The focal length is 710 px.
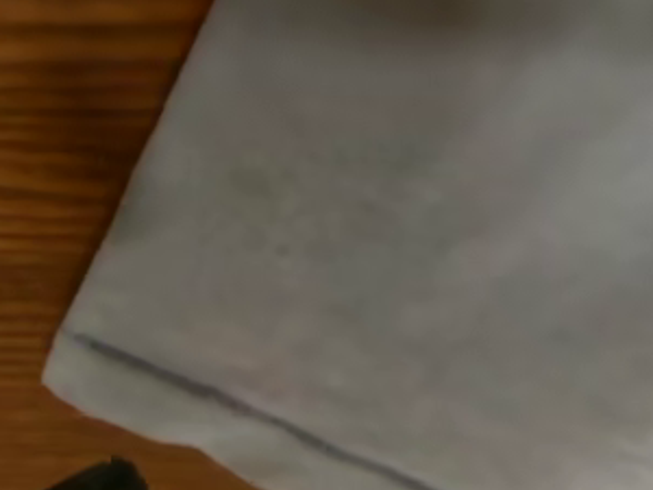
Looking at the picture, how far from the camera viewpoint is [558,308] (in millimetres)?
120

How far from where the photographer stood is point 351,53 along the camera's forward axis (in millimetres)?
106

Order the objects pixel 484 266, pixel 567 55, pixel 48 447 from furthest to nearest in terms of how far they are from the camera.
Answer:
pixel 48 447 → pixel 484 266 → pixel 567 55

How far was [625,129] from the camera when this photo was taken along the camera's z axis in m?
0.10

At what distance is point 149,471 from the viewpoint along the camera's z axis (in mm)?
162

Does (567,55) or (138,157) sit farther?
(138,157)

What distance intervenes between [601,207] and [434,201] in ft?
0.09

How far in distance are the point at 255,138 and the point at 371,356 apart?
0.05 m

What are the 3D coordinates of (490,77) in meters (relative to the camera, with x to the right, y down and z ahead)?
(0.024, -0.025, 0.103)

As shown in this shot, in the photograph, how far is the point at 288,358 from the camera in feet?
0.45

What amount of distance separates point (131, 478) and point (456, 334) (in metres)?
0.06

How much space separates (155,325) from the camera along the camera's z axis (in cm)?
14.0

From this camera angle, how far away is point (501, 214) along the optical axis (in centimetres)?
11.4

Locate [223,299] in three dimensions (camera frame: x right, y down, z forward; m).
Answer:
(-0.018, 0.010, 0.134)

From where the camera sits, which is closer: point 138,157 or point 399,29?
point 399,29

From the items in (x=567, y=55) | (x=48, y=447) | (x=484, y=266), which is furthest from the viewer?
(x=48, y=447)

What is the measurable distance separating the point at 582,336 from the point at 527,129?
0.135 feet

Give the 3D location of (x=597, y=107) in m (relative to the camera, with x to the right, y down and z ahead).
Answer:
(0.041, -0.021, 0.101)

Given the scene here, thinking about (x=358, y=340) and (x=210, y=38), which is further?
(x=358, y=340)

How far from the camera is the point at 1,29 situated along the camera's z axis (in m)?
0.12

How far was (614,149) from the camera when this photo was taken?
104 millimetres

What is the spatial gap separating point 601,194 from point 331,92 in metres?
0.05
